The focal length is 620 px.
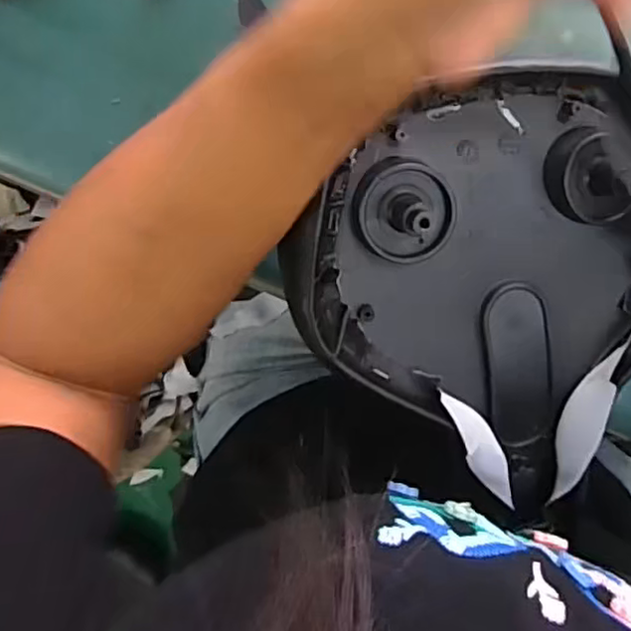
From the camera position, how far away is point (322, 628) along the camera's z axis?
0.177 metres

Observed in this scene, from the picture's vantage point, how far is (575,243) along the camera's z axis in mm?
269

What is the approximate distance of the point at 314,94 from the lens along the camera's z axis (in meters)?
0.174

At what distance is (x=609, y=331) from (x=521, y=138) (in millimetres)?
95

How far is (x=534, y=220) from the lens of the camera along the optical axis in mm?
267

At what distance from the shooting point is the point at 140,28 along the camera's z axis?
1.000 feet

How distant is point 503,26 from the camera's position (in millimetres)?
171

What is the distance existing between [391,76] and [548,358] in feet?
0.535

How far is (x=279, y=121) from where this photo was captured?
7.27 inches

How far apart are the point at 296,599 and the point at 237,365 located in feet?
1.068

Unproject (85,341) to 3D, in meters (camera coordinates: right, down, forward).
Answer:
(-0.084, 0.004, 0.248)

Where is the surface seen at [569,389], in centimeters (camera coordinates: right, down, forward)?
(11.6, 2.8, 28.8)

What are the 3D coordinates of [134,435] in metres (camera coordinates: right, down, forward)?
(-0.262, 0.153, 1.019)

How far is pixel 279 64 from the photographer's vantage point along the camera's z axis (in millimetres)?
169

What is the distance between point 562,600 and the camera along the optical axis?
0.199 meters
